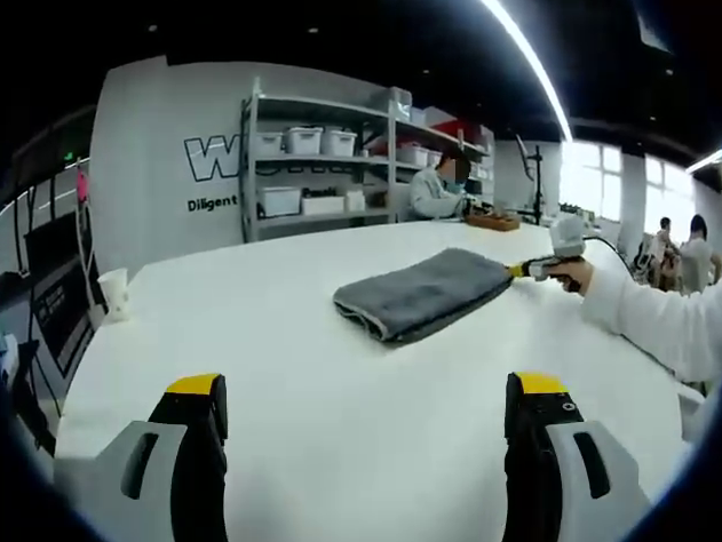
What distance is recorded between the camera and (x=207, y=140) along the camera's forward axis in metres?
1.799

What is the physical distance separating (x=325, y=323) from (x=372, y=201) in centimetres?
295.7

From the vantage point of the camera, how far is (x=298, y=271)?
0.540 meters

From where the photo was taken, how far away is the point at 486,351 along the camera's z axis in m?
0.251

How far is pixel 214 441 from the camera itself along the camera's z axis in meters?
0.066

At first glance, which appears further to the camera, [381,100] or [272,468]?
[381,100]

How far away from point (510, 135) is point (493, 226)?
18.443 ft

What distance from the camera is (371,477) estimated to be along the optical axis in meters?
0.122

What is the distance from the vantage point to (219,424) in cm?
7.8

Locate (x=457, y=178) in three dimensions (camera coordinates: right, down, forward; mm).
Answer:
(693, -666, 1573)

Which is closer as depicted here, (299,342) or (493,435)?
(493,435)

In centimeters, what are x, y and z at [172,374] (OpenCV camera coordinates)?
(-21.7, 11.8, 19.6)

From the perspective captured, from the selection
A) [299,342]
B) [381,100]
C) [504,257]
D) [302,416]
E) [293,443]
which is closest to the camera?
[293,443]

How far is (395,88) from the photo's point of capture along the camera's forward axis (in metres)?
2.305

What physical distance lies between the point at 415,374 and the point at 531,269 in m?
0.344

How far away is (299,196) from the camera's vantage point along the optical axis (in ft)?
7.315

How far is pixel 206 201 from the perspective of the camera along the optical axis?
1.989 metres

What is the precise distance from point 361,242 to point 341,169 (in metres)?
2.327

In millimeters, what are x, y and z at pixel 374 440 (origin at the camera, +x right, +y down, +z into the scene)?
(10, 130, 153)

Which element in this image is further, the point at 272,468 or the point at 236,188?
the point at 236,188

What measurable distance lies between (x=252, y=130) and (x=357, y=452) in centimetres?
207.4

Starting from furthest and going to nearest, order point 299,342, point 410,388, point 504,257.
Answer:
point 504,257
point 299,342
point 410,388

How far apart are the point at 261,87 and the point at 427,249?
2633mm
